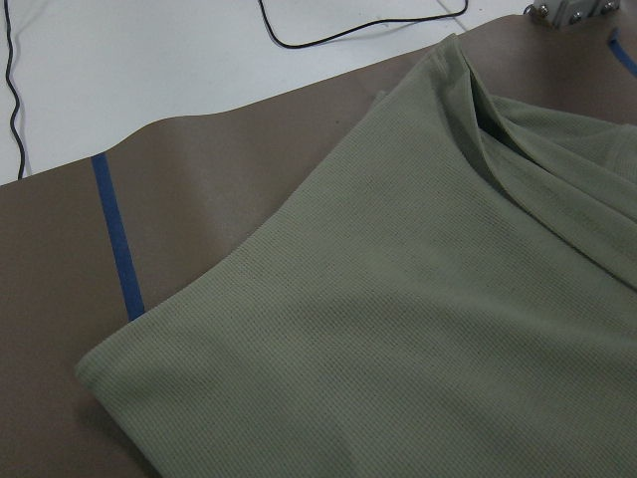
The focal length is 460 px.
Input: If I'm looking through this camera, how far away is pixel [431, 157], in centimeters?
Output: Looks like 32.0 centimeters.
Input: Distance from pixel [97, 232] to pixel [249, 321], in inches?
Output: Just about 4.7 inches.
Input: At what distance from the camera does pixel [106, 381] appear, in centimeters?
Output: Depth: 24.8 centimeters.
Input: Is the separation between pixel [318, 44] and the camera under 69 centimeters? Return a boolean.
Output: True
